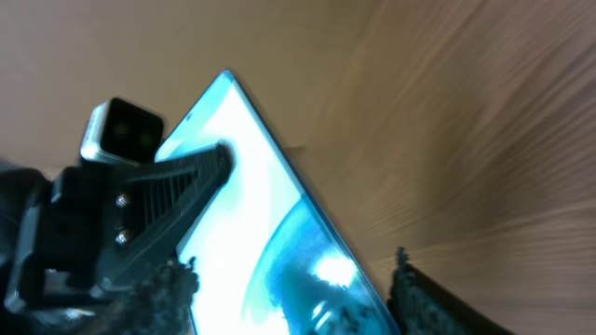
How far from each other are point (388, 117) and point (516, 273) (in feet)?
0.880

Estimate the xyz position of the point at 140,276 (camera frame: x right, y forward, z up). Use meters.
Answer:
(-0.074, 0.142, -0.053)

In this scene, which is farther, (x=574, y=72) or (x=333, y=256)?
(x=574, y=72)

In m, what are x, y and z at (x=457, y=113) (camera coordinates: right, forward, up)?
(0.187, 0.348, 0.060)

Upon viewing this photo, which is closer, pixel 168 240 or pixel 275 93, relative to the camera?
pixel 168 240

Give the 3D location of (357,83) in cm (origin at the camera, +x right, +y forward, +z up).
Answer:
(11.6, 56.9, 15.6)

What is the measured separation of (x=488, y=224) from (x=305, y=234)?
30.4 centimetres

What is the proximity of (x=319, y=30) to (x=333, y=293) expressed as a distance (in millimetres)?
501

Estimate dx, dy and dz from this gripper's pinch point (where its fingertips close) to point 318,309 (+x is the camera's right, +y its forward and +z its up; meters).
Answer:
(0.007, 0.002, -0.011)

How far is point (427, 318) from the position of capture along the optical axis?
72mm

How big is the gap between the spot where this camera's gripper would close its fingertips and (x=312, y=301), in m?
0.012

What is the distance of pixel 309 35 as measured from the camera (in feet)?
1.708

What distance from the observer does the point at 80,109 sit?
576 mm

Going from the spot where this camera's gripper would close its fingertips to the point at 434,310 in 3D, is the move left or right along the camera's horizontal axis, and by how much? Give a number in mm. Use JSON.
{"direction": "right", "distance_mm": 32}

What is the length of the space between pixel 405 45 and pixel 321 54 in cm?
18.4

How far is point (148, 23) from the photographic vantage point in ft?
1.448

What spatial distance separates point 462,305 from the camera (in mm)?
66

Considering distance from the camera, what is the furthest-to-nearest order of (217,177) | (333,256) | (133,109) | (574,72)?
1. (574,72)
2. (133,109)
3. (217,177)
4. (333,256)

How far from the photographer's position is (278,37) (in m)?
0.513

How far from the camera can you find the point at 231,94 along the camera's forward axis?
15.3 centimetres

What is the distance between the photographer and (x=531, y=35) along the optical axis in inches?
10.27

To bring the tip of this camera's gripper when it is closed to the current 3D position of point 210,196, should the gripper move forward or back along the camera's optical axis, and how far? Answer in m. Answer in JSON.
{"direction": "forward", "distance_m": 0.047}

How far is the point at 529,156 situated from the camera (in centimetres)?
27.4

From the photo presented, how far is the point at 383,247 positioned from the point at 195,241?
46.3 cm

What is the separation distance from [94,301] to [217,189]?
0.085 meters

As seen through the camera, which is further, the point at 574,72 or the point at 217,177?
the point at 574,72

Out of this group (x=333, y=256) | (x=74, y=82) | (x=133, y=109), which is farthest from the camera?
(x=74, y=82)
